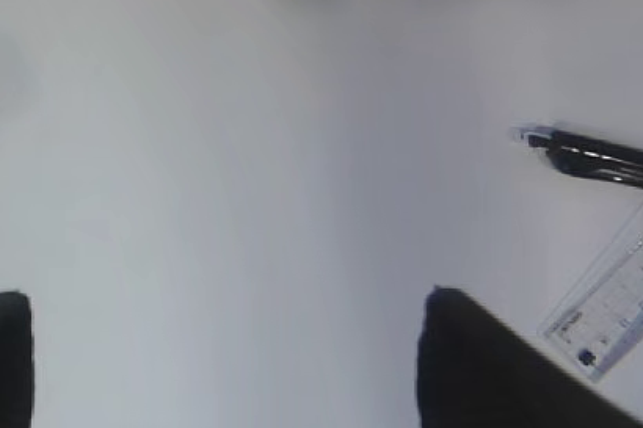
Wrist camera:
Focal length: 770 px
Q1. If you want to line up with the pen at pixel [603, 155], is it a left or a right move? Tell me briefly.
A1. Right for the pen at pixel [603, 155].

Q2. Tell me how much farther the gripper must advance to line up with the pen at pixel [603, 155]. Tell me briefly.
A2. 17.9 centimetres forward.

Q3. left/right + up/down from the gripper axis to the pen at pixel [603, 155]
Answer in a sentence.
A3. Move the gripper 14.8 centimetres right and 4.0 centimetres down.

